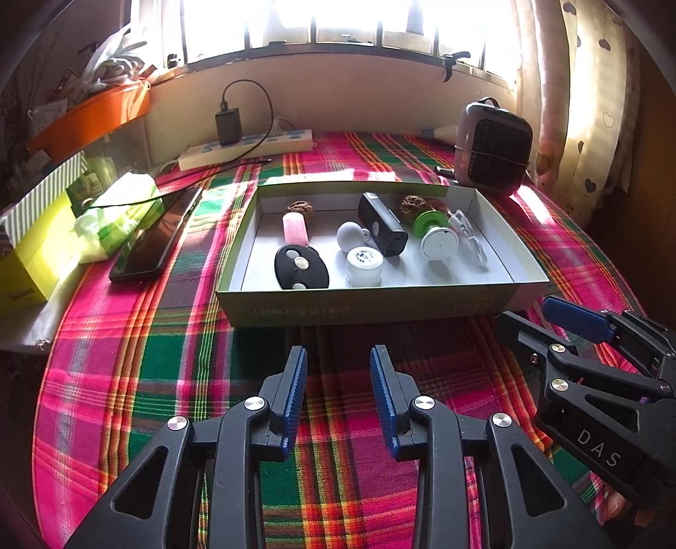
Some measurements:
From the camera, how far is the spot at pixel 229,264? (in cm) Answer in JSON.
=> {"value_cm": 17}
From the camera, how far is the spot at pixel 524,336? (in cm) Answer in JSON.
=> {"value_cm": 10}
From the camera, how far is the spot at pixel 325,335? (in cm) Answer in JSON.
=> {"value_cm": 17}
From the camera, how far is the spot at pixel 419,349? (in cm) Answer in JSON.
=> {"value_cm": 16}
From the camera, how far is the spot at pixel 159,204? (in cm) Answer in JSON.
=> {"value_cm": 29}
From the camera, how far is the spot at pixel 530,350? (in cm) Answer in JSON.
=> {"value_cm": 9}
